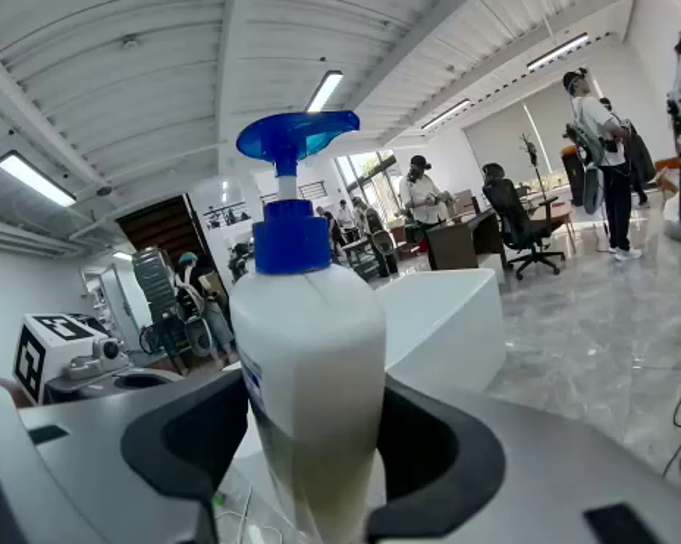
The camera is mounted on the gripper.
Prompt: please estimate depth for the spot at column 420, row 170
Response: Roughly 2.32 m

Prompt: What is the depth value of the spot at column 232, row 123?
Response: Roughly 2.37 m

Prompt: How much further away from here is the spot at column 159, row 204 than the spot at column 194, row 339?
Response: Roughly 0.79 m

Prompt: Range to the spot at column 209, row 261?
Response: Roughly 3.55 m

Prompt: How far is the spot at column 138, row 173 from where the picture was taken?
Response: Roughly 2.21 m

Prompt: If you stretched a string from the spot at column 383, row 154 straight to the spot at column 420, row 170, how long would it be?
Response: Roughly 3.11 m

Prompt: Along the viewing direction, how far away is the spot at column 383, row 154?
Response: Roughly 4.94 m

